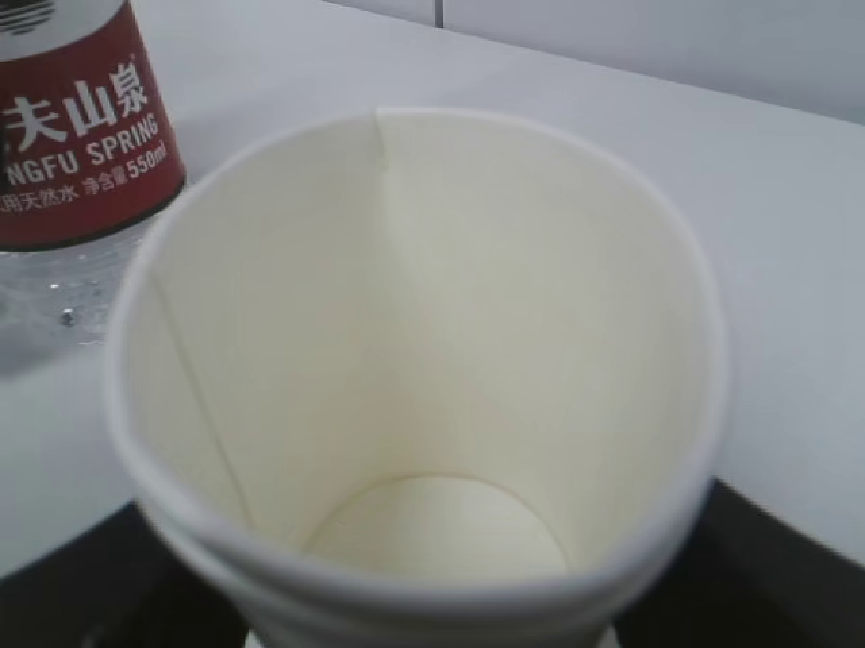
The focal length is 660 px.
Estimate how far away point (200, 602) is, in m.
0.08
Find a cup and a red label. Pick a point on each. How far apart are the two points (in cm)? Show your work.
Cup: at (383, 446), depth ≈ 13.2 cm
Red label: at (91, 165), depth ≈ 17.2 cm
Difference across the image ≈ 10.1 cm
Depth difference = 17.2 − 13.2 = 4.0 cm
Distance = √(difference across the image² + depth difference²) = √(10.1² + 4.0²) = 10.9 cm
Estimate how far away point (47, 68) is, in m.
0.16
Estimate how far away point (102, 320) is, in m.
0.20
